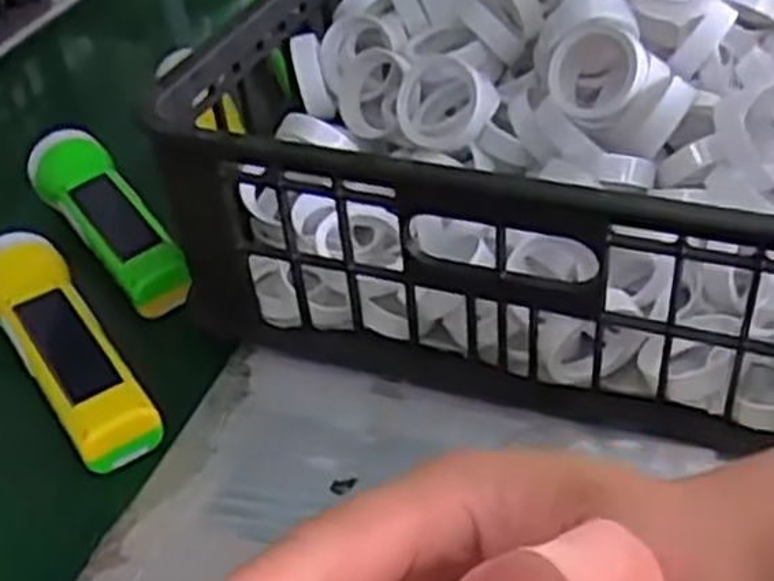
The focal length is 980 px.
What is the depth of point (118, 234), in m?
0.594
